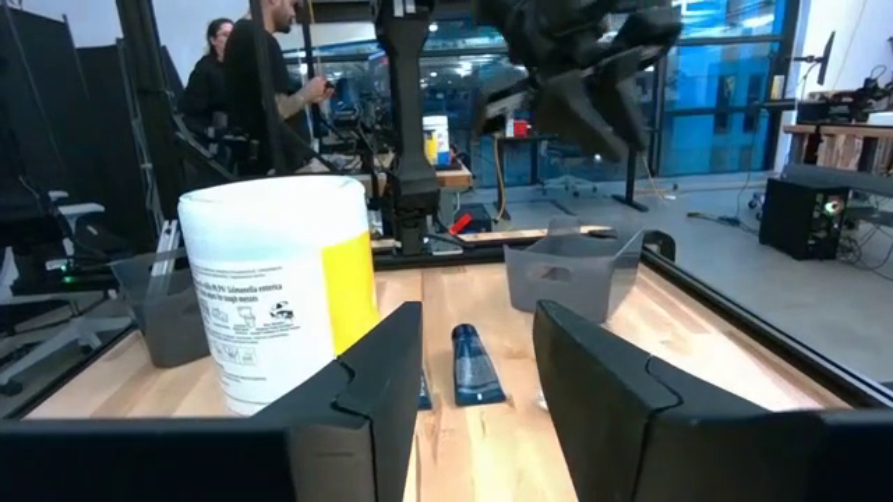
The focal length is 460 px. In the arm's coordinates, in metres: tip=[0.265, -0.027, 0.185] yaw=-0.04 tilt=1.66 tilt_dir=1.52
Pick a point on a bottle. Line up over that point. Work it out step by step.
Bottle: pixel (286, 314)
Going straight down, the gripper lands: below the picture
Gap right in the picture: about -0.098 m
Gap up in the picture: about 0.123 m
Picture right, in the arm's axes = (cos(yaw), sin(yaw)) = (cos(-0.04), sin(-0.04)) = (0.999, -0.040)
Picture up, in the arm's axes = (-sin(yaw), cos(yaw)) = (0.040, 0.999)
Move = gap right * picture right + gap up * picture up = -0.098 * (0.999, -0.040) + 0.123 * (0.040, 0.999) = (-0.093, 0.127) m
Target = tip + move = (0.265, -0.027) + (-0.093, 0.127) = (0.172, 0.100) m
Length of the move = sqrt((-0.093)^2 + 0.127^2) = 0.157 m
Already lined up (within 0.02 m)? 0.157 >= 0.02, so no
